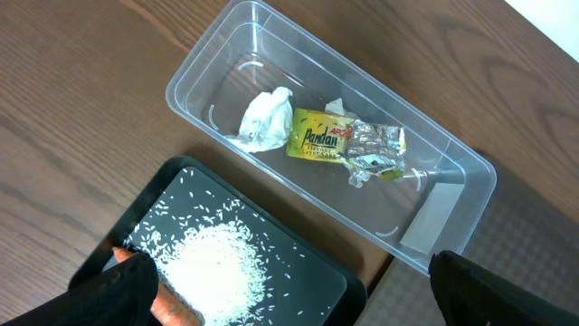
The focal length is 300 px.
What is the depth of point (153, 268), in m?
0.096
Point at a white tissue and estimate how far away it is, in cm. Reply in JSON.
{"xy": [266, 122], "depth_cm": 32.6}
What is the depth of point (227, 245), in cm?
34.5
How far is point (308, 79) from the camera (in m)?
0.353
